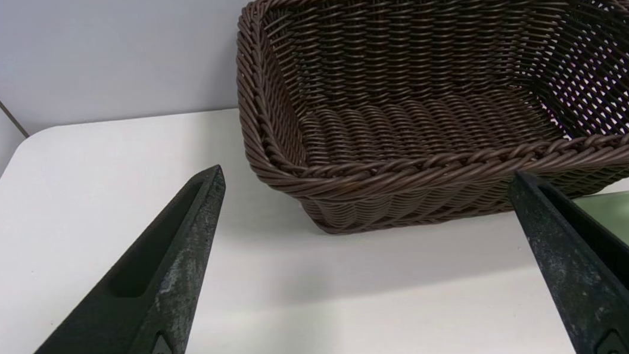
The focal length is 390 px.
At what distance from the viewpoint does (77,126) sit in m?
0.381

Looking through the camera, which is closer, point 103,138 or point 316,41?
point 316,41

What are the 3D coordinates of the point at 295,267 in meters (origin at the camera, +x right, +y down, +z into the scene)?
(-0.013, 0.063, 0.266)

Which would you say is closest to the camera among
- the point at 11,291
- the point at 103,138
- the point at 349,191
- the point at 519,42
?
the point at 349,191

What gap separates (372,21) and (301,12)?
5.8 centimetres

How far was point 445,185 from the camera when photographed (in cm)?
18.7

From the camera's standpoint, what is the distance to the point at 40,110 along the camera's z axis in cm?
36.7

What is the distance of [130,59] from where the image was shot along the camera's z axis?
1.117 ft

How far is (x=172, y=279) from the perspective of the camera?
8.1 cm

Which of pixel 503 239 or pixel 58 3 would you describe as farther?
pixel 58 3

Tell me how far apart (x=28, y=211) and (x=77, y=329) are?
0.308 meters

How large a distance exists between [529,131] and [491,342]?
0.192 meters

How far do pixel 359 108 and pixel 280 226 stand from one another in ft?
0.455

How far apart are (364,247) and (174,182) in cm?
16.8

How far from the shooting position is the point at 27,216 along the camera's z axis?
310 millimetres

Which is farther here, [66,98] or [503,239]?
[66,98]

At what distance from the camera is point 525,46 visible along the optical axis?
0.343m

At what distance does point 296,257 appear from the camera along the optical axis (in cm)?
27.1

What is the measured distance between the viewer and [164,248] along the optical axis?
0.086 metres

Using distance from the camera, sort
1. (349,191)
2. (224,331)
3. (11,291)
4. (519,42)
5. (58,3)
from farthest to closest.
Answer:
(519,42) > (58,3) > (11,291) > (224,331) > (349,191)

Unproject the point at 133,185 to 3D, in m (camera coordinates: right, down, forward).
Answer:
(-0.150, 0.007, 0.327)

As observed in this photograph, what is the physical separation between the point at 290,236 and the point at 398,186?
0.122 m

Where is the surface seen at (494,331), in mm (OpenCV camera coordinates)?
(112, 96, 228)
